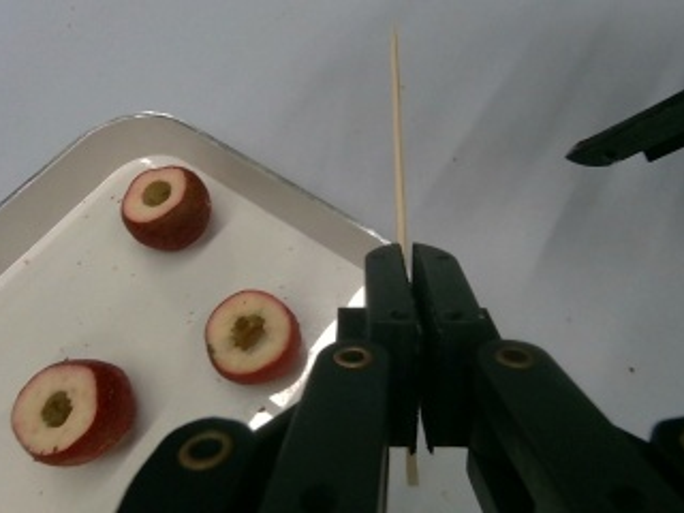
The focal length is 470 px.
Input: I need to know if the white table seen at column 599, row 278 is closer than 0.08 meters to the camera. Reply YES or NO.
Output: NO
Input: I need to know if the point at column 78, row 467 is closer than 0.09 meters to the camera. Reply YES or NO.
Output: NO
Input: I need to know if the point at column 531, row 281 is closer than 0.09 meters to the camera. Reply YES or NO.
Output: NO
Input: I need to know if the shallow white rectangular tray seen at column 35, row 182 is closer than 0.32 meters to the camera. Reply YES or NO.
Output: YES
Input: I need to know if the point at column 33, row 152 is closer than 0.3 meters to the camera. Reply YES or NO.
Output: YES
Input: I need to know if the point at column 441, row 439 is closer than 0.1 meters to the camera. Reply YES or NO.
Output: YES
